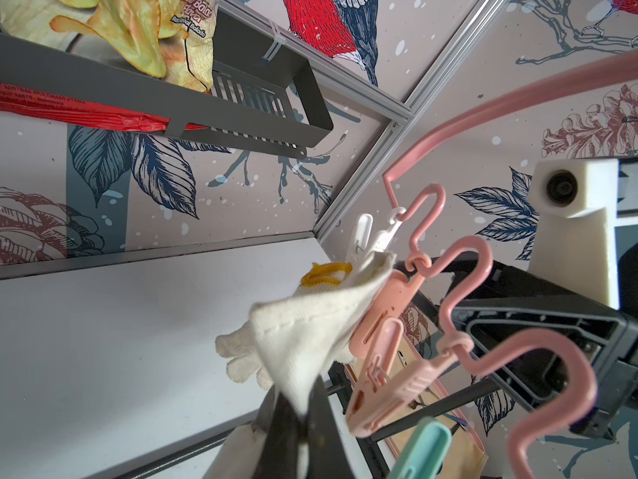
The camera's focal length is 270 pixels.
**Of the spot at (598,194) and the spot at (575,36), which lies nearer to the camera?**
The spot at (598,194)

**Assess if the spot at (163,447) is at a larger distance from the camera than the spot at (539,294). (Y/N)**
Y

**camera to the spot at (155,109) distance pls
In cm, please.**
About 21.2 cm

